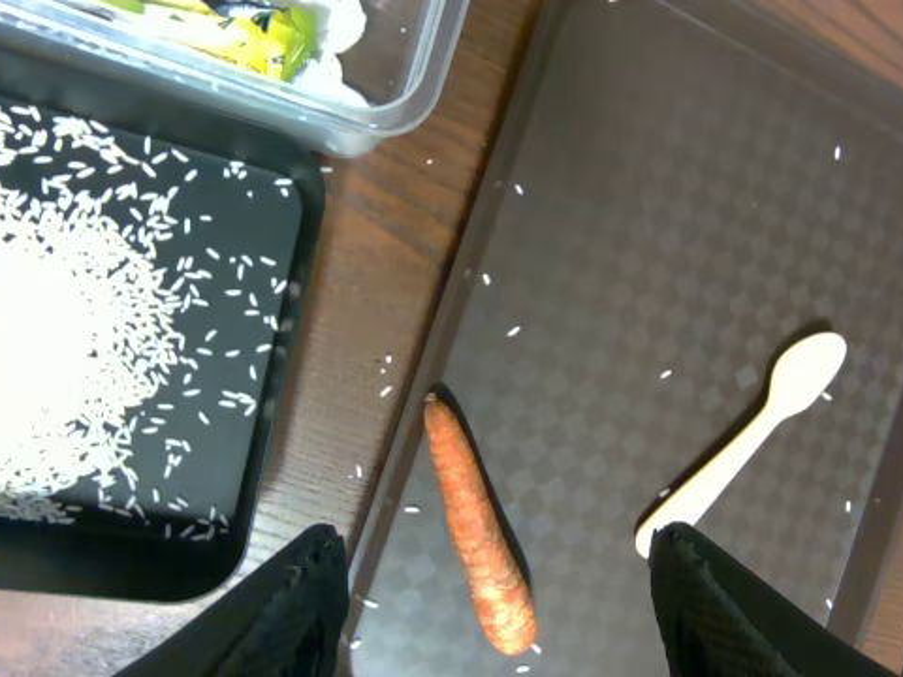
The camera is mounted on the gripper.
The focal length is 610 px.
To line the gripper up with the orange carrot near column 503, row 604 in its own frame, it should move 0.005 m to the right and 0.162 m down.
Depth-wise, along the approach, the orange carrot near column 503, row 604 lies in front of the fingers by 0.129 m.
